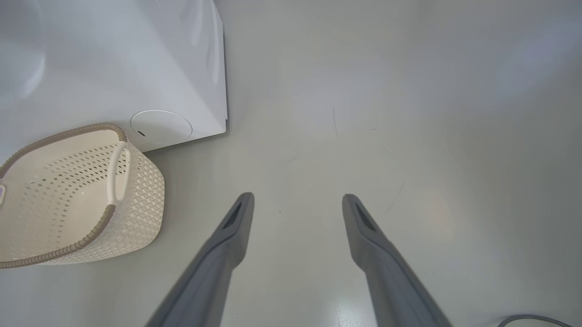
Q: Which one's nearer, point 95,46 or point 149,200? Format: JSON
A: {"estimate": "point 95,46"}
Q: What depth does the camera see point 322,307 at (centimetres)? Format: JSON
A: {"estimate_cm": 32.2}
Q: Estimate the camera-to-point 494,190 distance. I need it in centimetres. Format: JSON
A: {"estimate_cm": 35.9}
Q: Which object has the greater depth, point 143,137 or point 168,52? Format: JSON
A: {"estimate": "point 143,137"}
